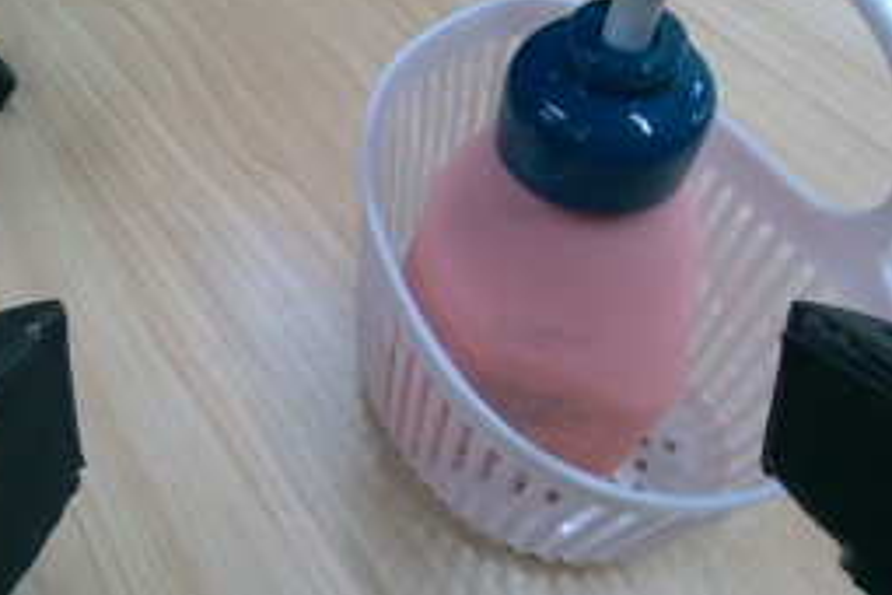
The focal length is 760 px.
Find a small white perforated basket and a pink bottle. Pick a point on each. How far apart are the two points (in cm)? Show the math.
Small white perforated basket: at (792, 246), depth ~ 17.3 cm
Pink bottle: at (550, 260), depth ~ 14.7 cm
Gap in the image plane ~ 6.2 cm
Depth gap = 17.3 - 14.7 = 2.6 cm
Distance = sqrt(gap in the image plane**2 + depth gap**2) = sqrt(6.2**2 + 2.6**2) = 6.7 cm
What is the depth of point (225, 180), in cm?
29.7
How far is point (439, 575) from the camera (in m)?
0.215
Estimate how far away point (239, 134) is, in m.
0.310
